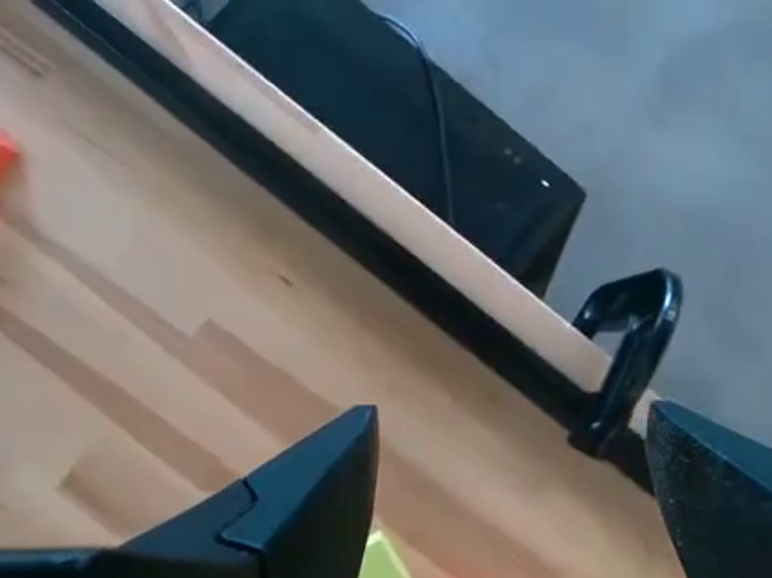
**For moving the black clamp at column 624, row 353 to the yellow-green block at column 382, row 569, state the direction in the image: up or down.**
down

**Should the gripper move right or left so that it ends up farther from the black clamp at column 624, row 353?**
left

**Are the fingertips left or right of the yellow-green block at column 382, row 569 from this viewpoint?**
right

